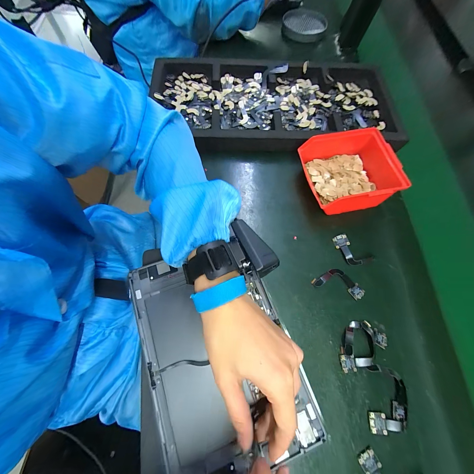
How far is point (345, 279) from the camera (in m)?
0.31
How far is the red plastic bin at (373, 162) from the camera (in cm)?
34.3
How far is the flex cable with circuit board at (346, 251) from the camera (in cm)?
32.5
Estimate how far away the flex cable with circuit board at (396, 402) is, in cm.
25.5
